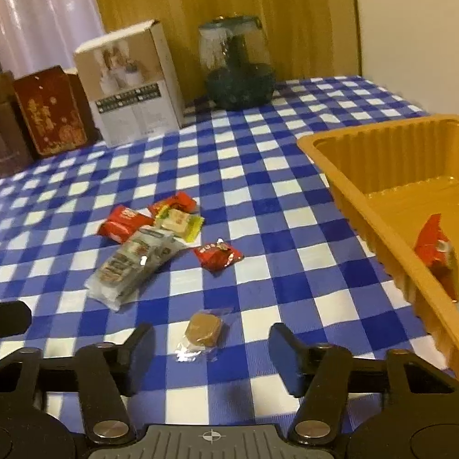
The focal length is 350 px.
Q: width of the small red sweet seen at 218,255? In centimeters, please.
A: Approximately 3.2 centimeters.
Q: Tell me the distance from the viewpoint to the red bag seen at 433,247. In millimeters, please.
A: The camera is 177 millimeters from the red bag seen at 433,247.
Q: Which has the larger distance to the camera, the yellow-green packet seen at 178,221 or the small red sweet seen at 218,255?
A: Looks like the yellow-green packet.
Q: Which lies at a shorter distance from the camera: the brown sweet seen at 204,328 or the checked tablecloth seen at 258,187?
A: The brown sweet sits closer.
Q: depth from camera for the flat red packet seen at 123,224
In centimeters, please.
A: Estimated at 33.2 centimeters.
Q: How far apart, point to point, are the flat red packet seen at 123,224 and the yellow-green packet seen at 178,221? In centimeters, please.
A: Looks like 5.5 centimeters.
